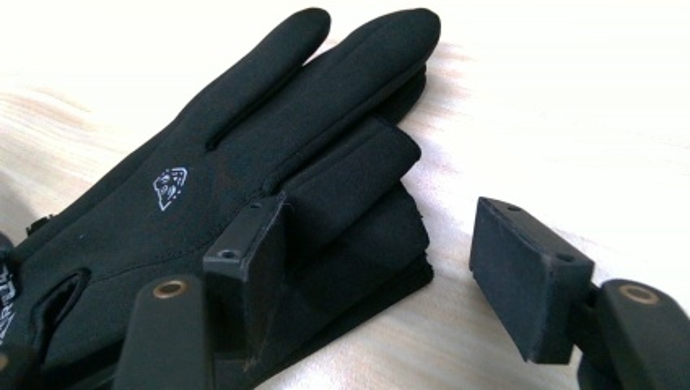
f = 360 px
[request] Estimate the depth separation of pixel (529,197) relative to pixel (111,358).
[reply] 0.021 meters.
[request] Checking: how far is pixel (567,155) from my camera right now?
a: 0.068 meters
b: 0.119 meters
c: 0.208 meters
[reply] b: 0.119 meters
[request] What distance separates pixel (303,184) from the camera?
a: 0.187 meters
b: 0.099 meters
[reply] b: 0.099 meters
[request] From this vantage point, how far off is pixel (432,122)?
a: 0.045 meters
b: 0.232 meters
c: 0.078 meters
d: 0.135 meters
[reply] d: 0.135 meters
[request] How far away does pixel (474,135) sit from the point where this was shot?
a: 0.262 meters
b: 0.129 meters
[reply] b: 0.129 meters
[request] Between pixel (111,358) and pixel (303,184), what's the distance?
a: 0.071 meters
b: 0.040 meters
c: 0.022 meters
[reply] a: 0.071 meters
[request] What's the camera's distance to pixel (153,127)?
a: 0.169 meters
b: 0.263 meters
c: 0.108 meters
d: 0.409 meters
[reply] a: 0.169 meters
